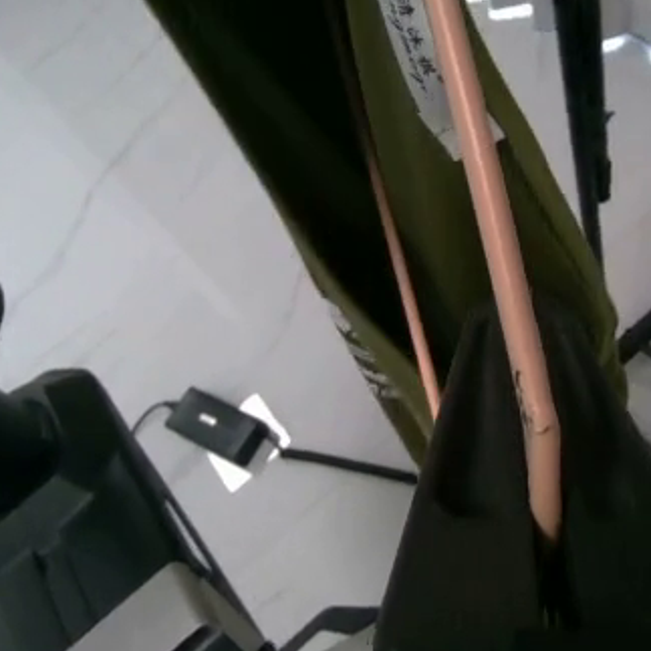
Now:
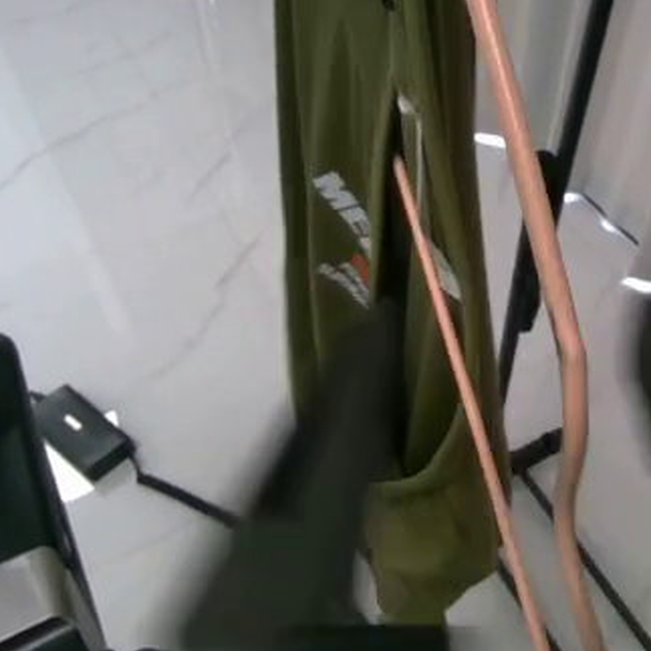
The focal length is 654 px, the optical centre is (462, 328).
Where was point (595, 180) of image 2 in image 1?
[640, 14]
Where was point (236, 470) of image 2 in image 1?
[362, 422]
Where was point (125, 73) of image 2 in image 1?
[146, 74]
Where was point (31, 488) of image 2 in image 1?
[147, 509]
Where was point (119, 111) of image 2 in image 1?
[153, 114]
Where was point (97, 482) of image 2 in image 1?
[248, 467]
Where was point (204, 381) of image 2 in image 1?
[310, 347]
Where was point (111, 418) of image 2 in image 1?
[240, 404]
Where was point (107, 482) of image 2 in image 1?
[256, 465]
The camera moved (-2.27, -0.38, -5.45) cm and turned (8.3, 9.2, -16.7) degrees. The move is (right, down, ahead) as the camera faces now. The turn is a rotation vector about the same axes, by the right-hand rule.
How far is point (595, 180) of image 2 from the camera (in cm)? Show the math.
In image 1: (640, 14)
Lens distortion: small
Corrected for the turn = (640, 14) rotated by (-8.3, -9.2, 16.7) degrees = (588, 175)
Parallax in x = 588 - 595 = -7 px, too small to triangulate
Depth by eye: about 169.7 cm
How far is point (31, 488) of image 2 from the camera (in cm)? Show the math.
In image 1: (147, 509)
Lens distortion: too large to triangulate
Depth by eye: about 42.5 cm
